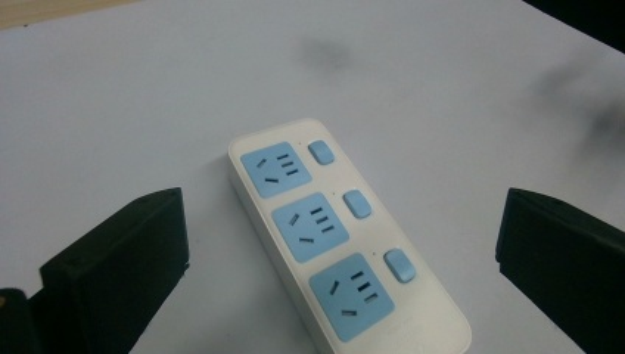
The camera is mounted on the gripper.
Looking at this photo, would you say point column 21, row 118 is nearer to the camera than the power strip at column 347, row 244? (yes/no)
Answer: no
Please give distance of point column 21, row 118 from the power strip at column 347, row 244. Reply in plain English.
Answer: My estimate is 23.4 cm.
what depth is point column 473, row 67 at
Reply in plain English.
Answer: The camera is 35.9 cm from point column 473, row 67.
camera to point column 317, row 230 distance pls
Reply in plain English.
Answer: It's roughly 17.9 cm from the lens.
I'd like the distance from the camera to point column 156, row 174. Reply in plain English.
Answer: The depth is 21.1 cm.
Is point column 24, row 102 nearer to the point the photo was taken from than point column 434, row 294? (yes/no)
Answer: no
